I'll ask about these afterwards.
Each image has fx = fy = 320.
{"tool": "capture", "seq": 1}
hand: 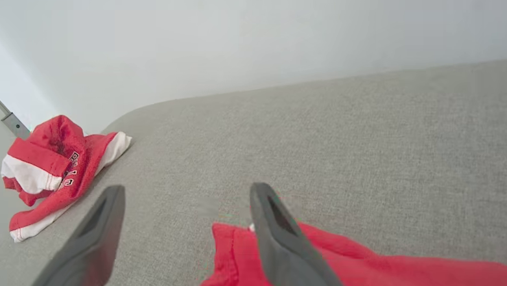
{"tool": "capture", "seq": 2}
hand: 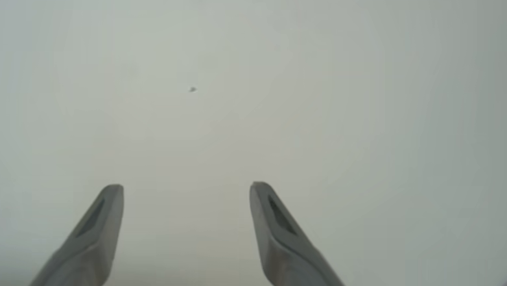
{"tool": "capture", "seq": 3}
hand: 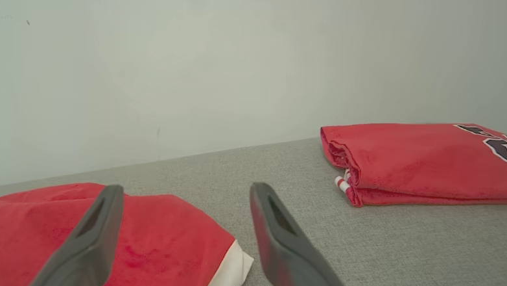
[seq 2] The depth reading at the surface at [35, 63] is 0.295 m.
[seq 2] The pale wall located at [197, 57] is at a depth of 0.348 m.
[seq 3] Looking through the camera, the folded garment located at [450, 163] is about 0.331 m away.
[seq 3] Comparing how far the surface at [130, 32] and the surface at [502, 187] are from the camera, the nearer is the surface at [502, 187].
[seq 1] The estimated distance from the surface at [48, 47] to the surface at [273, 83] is 0.664 m.
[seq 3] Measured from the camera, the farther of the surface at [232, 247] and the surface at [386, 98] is the surface at [386, 98].
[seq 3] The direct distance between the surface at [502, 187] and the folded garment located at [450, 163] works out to 0.043 m.
